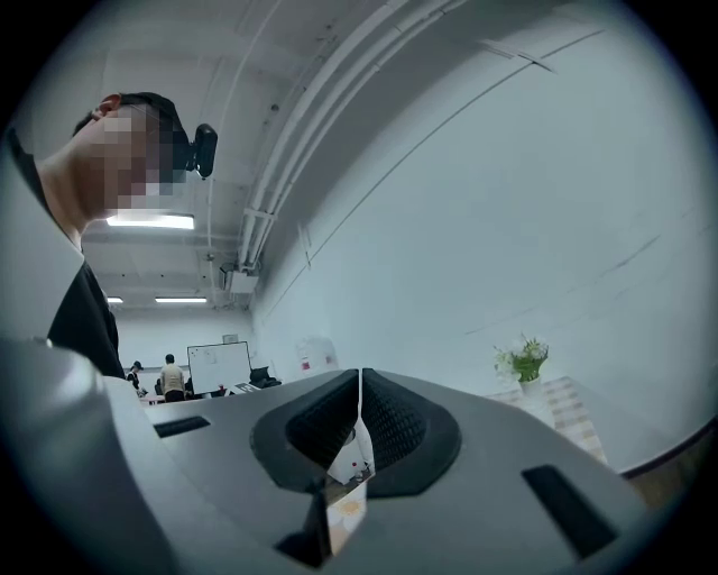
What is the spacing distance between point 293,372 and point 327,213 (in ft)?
7.314

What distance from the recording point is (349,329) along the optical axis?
132.6 centimetres

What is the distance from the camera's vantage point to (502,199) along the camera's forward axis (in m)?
0.572

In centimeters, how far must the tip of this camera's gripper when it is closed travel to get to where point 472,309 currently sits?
78.4

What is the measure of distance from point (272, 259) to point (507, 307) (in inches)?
128.74

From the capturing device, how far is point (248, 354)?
2972mm

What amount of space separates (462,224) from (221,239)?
12.066 ft

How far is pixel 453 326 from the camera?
751 millimetres

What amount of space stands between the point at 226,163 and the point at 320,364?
2.766m

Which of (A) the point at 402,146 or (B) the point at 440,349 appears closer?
(B) the point at 440,349

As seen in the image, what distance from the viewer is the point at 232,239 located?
272.0cm

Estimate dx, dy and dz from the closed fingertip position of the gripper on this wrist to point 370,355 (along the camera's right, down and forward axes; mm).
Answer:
(84, 432, 1049)

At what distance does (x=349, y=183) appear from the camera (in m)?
1.348

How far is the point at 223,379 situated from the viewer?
2.443 metres

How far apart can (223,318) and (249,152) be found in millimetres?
4499

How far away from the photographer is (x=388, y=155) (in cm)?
103.4

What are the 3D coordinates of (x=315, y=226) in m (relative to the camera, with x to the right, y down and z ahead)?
(-0.477, -0.658, 1.743)

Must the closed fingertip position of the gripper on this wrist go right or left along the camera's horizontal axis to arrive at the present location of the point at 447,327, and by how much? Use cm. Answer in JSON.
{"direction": "right", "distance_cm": 43.9}

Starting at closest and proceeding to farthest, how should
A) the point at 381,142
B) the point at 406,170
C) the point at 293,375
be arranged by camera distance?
1. the point at 406,170
2. the point at 381,142
3. the point at 293,375

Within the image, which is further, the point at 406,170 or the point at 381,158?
the point at 381,158

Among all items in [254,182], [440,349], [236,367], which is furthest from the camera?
[236,367]

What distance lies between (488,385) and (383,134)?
176.7 cm

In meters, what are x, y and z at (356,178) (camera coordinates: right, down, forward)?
(-0.032, -0.916, 1.280)

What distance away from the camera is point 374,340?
1.133 m

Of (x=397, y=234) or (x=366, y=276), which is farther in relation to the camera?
(x=366, y=276)

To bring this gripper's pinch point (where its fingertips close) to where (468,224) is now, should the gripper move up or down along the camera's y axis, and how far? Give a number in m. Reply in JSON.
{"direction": "up", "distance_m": 0.352}

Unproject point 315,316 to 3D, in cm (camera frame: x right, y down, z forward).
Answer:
(-46.0, 30.1, 172.1)
